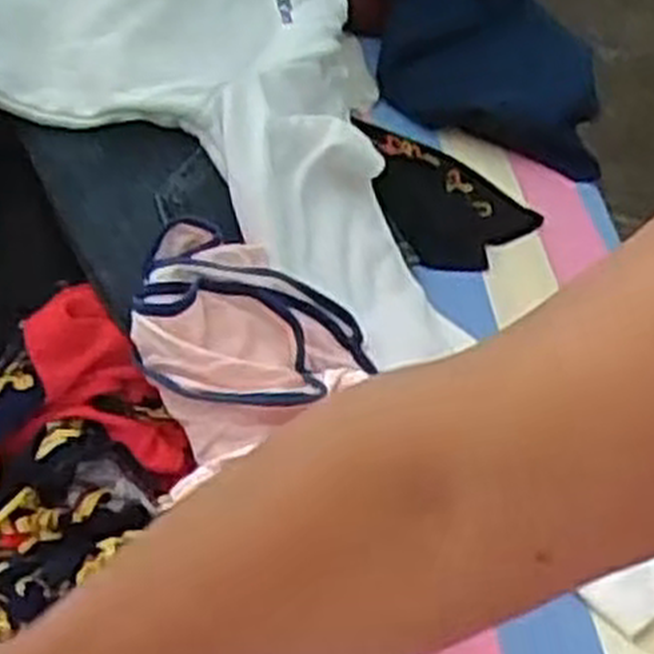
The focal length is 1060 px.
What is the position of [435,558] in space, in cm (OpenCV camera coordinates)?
(2.9, 6.3, 29.5)

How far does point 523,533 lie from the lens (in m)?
0.283

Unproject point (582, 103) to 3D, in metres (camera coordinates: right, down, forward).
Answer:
(0.218, -0.195, 0.966)

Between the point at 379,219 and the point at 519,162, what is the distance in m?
0.216

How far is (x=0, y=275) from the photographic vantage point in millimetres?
656

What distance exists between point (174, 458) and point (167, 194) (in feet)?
0.581

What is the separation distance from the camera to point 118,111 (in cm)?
67.8

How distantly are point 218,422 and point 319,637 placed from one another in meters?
0.274

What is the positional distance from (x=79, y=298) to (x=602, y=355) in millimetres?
423

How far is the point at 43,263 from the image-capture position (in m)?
0.651

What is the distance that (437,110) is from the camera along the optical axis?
90.4 centimetres

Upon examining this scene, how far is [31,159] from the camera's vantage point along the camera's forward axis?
0.660 m

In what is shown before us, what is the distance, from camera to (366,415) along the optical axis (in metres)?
0.308

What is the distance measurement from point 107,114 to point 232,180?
0.093 metres

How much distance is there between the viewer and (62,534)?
52.3cm

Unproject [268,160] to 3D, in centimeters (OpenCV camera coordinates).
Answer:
(-3.9, -10.7, 68.7)

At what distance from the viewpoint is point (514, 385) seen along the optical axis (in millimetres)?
276

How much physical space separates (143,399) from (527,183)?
43.0 centimetres
